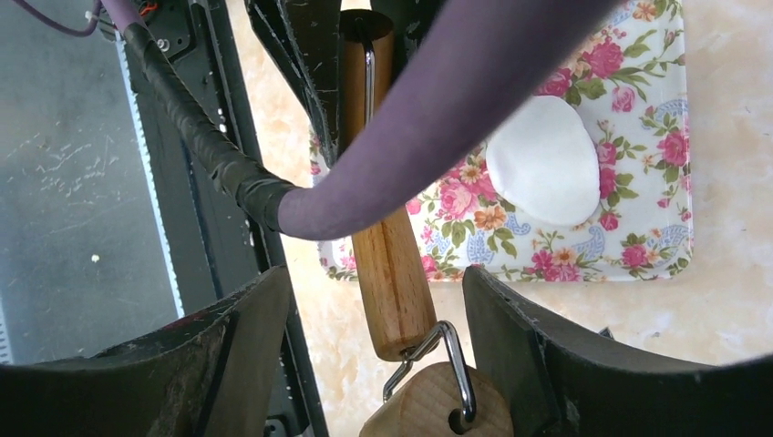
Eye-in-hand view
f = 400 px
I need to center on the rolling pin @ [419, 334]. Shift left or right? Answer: To grasp the rolling pin @ [419, 334], the jaws have to slide right.
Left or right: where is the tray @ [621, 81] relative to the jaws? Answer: To center on the tray @ [621, 81], the arm must translate right.
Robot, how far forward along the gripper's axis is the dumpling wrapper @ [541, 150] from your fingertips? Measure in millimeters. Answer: Along the tool axis, the dumpling wrapper @ [541, 150] sits beyond the tool tip by 152 millimeters.
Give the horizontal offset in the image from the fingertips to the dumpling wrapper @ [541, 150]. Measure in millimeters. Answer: Laterally, the dumpling wrapper @ [541, 150] lies away from the gripper tips by 121 millimeters to the right.
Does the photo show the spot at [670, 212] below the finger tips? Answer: No.
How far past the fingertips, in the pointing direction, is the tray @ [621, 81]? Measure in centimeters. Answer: The approach depth from the fingertips to the tray @ [621, 81] is about 18.6 centimeters.
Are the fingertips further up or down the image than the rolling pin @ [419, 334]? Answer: The fingertips are further up in the image.
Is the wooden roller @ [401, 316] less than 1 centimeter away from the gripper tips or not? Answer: No
